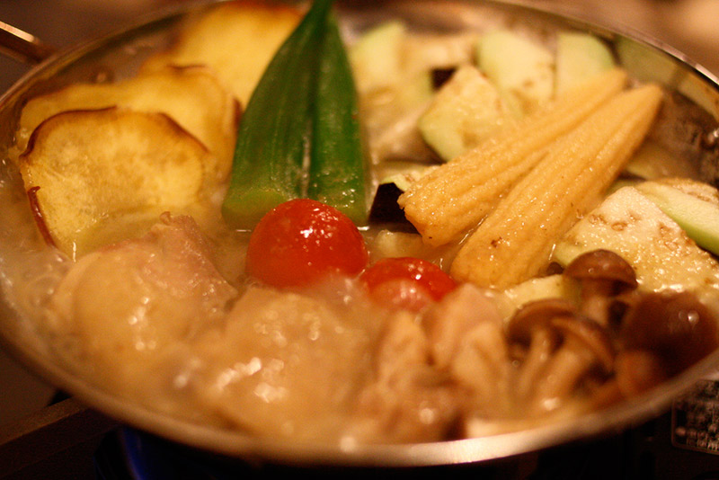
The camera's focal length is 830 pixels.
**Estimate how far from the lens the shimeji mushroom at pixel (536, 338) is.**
17.7 centimetres

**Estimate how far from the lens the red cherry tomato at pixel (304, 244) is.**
19.7 centimetres

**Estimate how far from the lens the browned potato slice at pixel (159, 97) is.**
24.5 centimetres

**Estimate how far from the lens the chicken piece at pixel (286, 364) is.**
16.8 centimetres

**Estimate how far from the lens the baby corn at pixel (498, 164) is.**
22.2 centimetres

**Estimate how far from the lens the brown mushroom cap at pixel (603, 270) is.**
18.4 centimetres

